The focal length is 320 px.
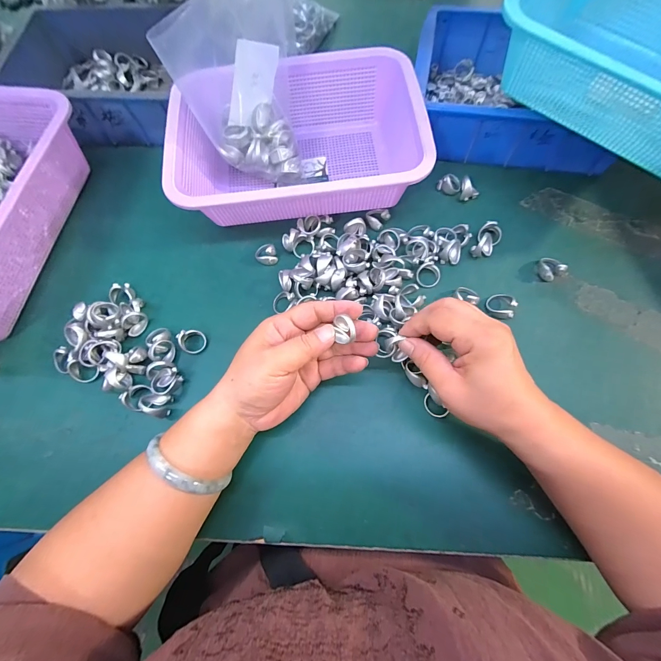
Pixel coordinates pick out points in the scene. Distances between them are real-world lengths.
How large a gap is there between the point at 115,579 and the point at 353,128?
50.5 cm

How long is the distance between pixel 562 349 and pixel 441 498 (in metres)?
0.185

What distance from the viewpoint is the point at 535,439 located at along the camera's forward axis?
0.212m

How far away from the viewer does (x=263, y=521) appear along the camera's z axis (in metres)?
0.271

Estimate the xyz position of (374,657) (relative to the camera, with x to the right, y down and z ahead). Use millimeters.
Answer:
(24, 174, 169)

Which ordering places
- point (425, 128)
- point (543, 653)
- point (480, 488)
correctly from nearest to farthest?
point (543, 653)
point (480, 488)
point (425, 128)

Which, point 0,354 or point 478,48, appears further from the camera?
point 478,48

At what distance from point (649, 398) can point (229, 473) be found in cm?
37.7

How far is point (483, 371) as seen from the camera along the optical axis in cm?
21.4

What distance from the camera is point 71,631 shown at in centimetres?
19.4

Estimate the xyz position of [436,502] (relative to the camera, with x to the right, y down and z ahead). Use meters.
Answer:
(0.090, 0.145, 0.269)

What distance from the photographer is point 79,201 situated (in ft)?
1.313

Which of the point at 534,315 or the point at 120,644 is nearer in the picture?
the point at 120,644

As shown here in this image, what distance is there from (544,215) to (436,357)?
252mm

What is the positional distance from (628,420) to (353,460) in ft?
0.824

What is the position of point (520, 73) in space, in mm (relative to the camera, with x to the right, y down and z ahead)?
(175, -237, 294)

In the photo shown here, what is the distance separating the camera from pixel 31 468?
0.291 m

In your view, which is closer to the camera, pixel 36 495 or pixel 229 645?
pixel 229 645

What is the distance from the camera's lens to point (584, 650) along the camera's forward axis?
17.8 centimetres

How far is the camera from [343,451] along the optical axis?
28.7 centimetres

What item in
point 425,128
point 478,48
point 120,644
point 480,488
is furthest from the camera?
point 478,48

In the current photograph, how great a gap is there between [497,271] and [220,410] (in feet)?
1.007

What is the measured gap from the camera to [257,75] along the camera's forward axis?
32.9 centimetres
